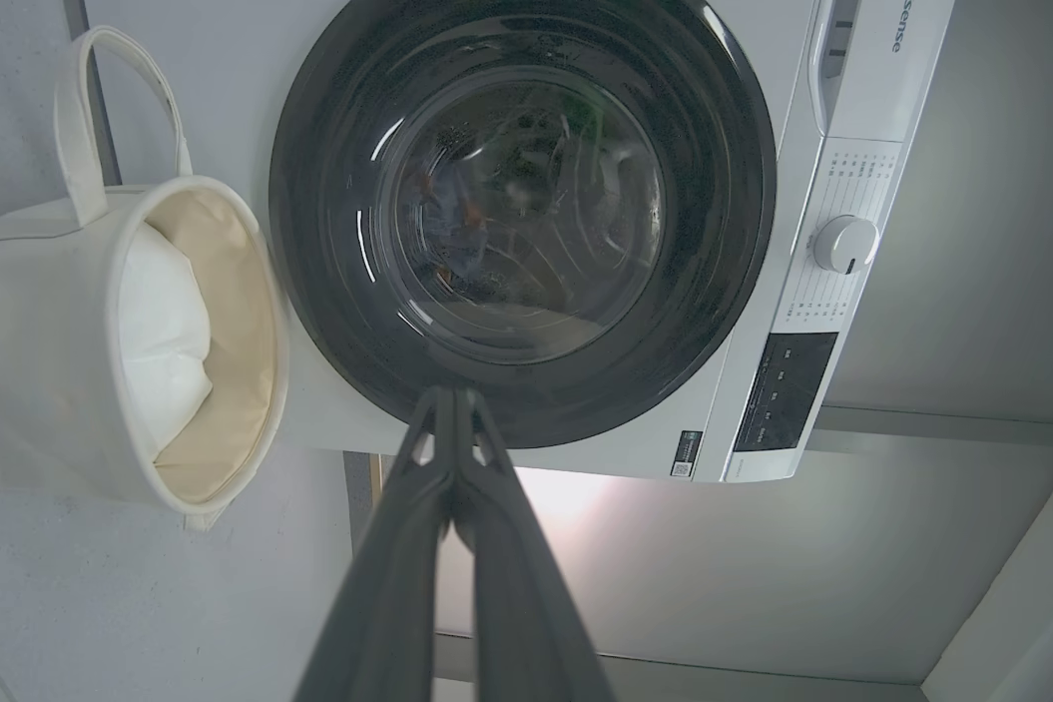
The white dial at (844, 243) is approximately 5.4cm in width.
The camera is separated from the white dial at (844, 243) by 45.4cm.
